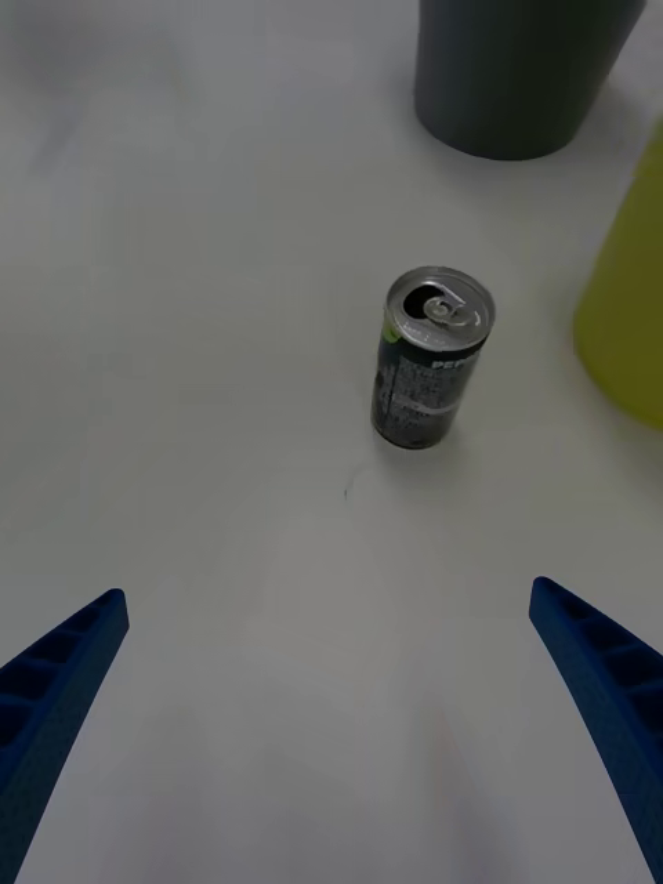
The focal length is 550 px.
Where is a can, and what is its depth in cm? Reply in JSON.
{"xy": [431, 333], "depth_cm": 25.1}
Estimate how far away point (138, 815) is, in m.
0.24
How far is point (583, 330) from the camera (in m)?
0.36
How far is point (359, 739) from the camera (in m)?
0.26
